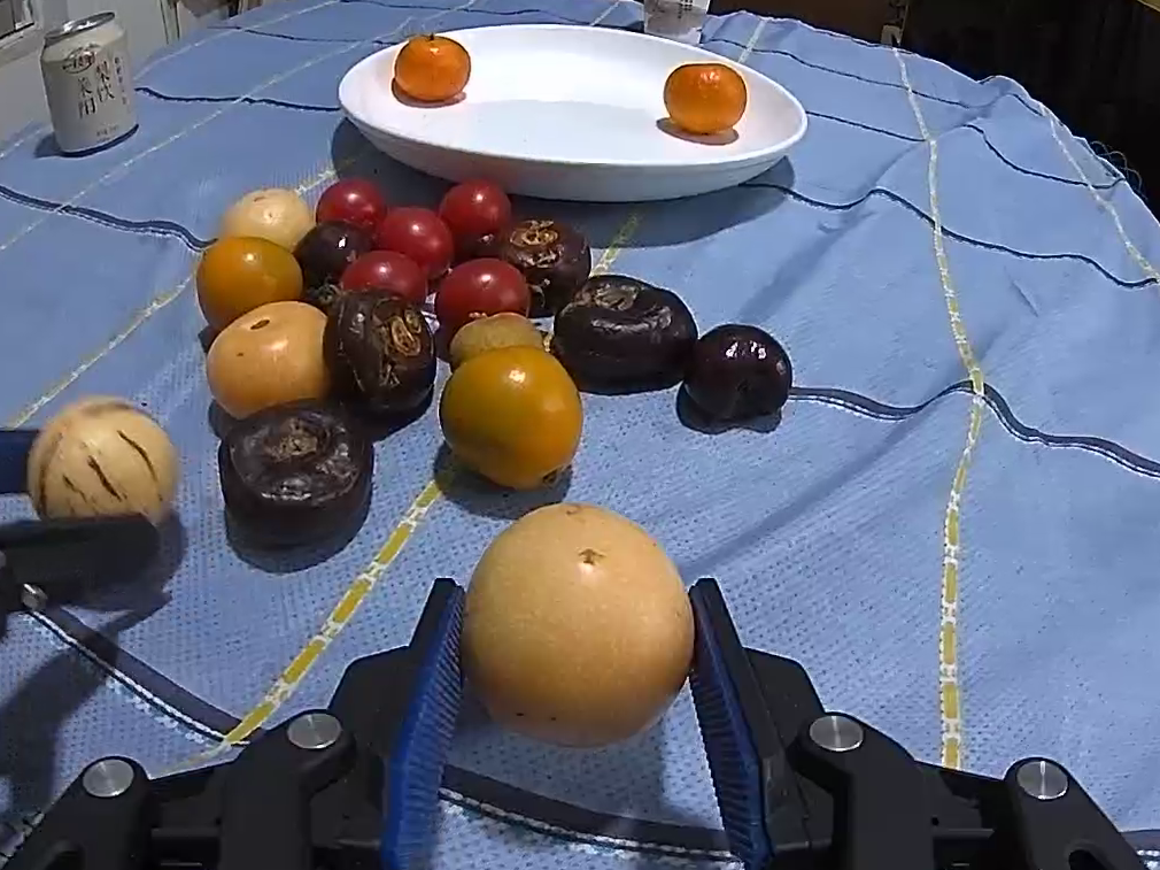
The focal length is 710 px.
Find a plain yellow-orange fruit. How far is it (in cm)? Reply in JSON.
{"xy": [578, 623], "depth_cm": 10.0}
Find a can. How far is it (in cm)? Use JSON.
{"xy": [90, 83], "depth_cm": 34.6}
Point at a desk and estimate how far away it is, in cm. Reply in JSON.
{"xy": [1092, 374], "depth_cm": 25.1}
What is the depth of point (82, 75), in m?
0.34
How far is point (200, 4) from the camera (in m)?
1.34
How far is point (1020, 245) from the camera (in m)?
0.34
